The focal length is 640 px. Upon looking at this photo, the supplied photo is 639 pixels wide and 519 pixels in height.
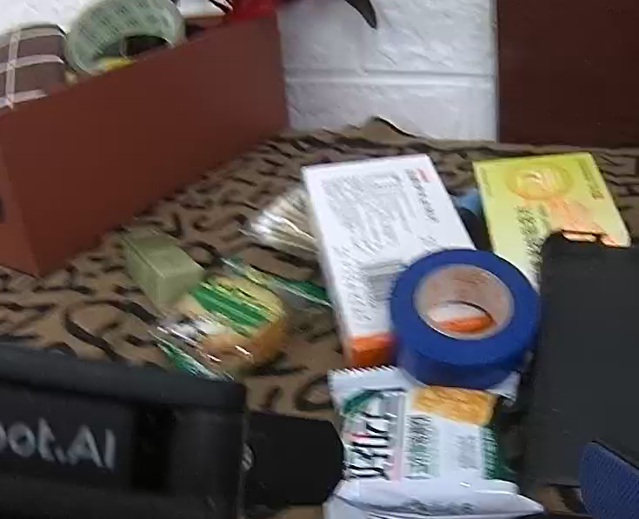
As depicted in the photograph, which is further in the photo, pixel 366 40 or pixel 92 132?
pixel 366 40

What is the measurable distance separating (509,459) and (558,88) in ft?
1.13

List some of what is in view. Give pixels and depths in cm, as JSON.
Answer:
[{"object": "green-white snack packet", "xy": [417, 462], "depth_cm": 19.4}, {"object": "black phone case", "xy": [617, 349], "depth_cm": 22.9}, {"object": "blue tape roll", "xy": [465, 318], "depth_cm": 24.7}]

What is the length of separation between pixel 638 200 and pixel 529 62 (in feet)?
0.51

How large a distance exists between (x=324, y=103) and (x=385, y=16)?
0.335 ft

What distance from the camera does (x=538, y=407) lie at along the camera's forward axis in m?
0.22

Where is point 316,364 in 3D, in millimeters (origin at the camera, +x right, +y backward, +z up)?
(-1, -282, -46)

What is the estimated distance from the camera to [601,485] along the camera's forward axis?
4.48 inches

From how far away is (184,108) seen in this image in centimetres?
46.7

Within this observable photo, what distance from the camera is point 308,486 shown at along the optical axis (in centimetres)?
13.1

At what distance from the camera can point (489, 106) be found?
50.8 centimetres

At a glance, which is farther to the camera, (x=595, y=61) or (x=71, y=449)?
(x=595, y=61)

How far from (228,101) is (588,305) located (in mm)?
348

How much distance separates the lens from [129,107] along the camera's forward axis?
1.379 ft

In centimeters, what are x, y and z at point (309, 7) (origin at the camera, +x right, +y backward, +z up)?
(-1.1, -54.0, 22.0)

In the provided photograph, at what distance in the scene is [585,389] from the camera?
0.22m

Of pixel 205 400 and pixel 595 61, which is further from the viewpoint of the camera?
pixel 595 61

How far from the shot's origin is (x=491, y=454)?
19.4 cm
